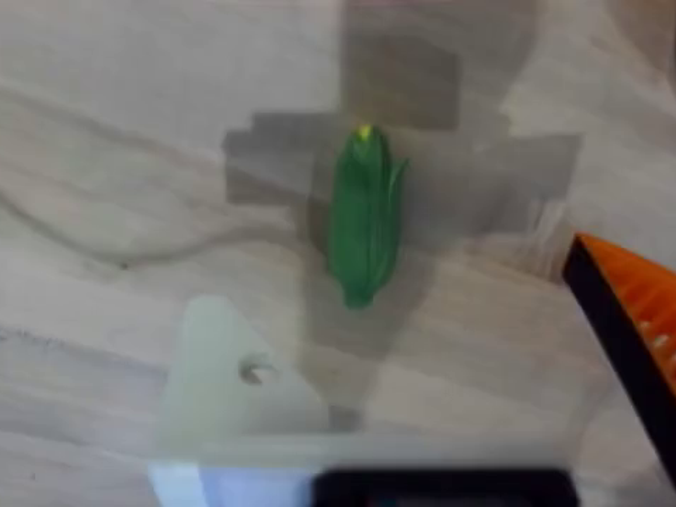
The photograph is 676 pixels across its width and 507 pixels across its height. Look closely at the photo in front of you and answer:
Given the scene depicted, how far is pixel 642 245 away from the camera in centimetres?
30.1

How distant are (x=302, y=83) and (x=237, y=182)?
0.195 ft

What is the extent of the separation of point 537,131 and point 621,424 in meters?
0.219

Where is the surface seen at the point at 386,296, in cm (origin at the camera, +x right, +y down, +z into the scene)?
(2.8, 2.5, 30.0)

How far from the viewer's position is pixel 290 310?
0.298m

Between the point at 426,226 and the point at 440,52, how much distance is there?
0.291ft

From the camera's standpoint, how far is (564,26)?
251 mm

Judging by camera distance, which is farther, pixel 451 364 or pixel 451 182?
pixel 451 364

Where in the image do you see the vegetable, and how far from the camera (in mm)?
(366, 211), 243 mm

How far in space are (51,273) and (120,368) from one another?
0.069 metres

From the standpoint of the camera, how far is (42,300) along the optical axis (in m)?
0.282

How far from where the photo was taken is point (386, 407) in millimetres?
333

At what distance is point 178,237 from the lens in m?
0.275

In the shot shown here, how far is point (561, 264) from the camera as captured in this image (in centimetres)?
30.1

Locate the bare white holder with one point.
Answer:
[223,387]

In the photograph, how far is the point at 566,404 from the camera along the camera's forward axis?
344 millimetres

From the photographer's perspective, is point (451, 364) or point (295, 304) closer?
point (295, 304)

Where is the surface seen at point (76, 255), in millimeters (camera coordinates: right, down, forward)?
(-141, 1, 274)
